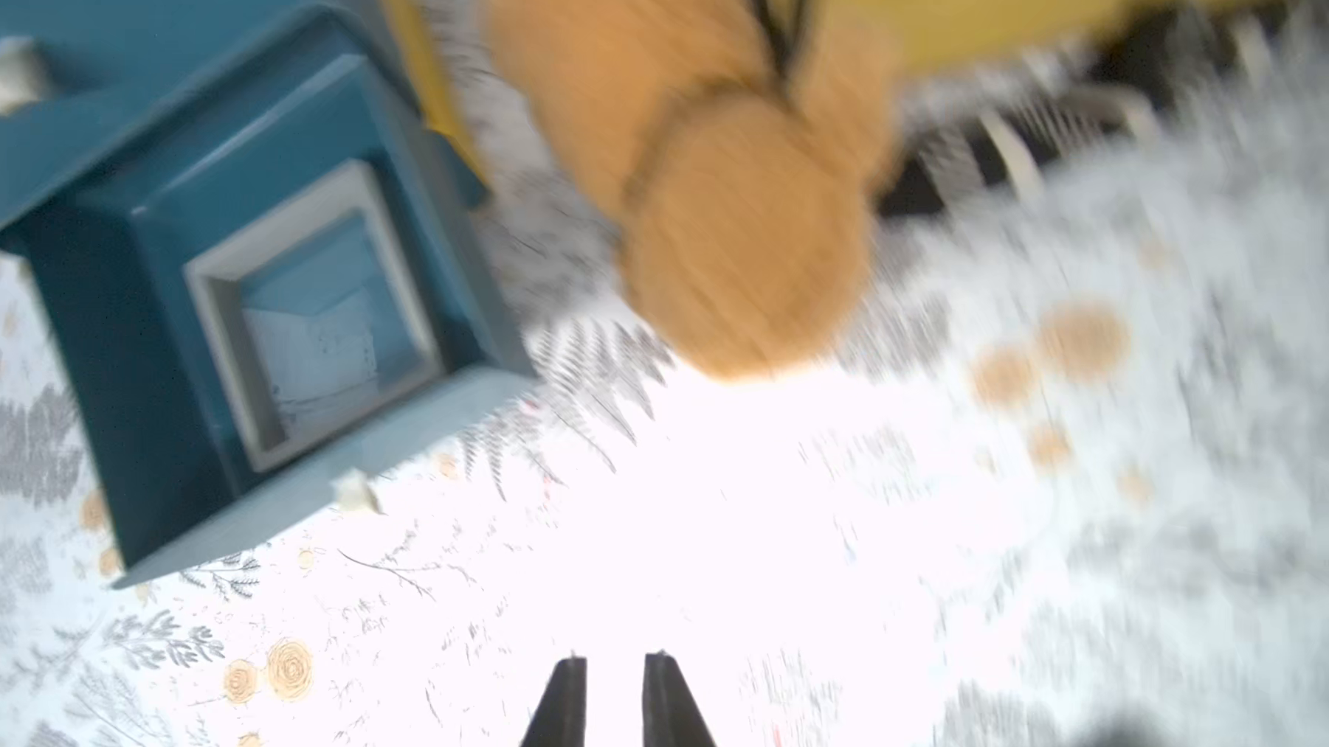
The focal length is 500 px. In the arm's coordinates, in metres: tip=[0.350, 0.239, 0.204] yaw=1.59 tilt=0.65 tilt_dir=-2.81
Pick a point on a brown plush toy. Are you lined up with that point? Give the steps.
Brown plush toy: at (716, 119)
Where the gripper would land, going straight down: (694, 549)
Error right in the picture ≈ 0.021 m
Error up in the picture ≈ 0.169 m
Picture right, in the arm's axes = (cos(yaw), sin(yaw)) = (cos(1.59), sin(1.59)) = (-0.019, 1.000)
Picture up, in the arm's axes = (-sin(yaw), cos(yaw)) = (-1.000, -0.019)
Move = error right × picture right + error up × picture up = 0.021 × (-0.019, 1.000) + 0.169 × (-1.000, -0.019) = (-0.169, 0.018) m
Goal = tip + move = (0.350, 0.239) + (-0.169, 0.018) = (0.181, 0.257) m
Distance to move = √((-0.169)² + 0.018²) = 0.170 m
Lined up (within 0.02 m)? 0.170 ≥ 0.02, so no
